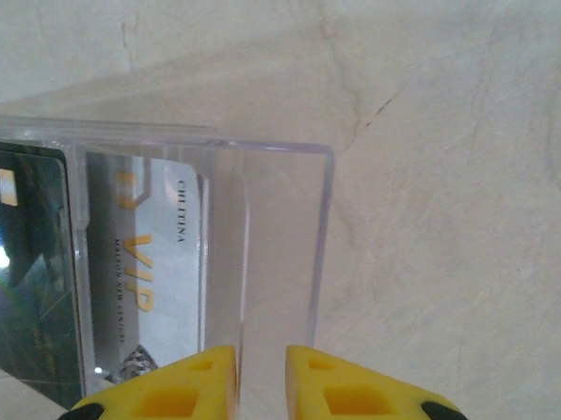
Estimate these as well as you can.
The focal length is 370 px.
1. If you push the dark credit card at (16, 182) sideways from its right side, as seen from the camera, does it move toward the gripper or away from the gripper?
away from the gripper
2. In the camera image, if the gripper moves a little to the left, is it moving toward or away from the dark credit card at (16, 182)?
toward
3. Starting at the middle of the photo, does the path to the white credit card at (145, 232) head towards or away from the right border?
away from
